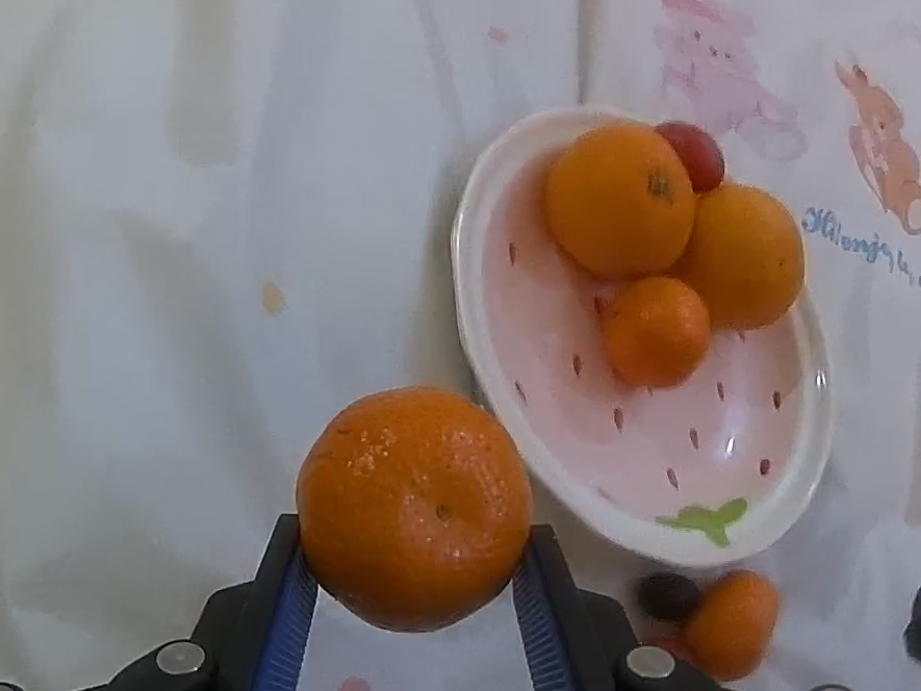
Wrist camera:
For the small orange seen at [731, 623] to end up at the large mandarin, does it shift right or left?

left

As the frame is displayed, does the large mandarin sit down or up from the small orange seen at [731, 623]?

up

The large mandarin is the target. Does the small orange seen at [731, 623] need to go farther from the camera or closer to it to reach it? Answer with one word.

closer

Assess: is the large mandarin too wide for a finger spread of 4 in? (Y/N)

N

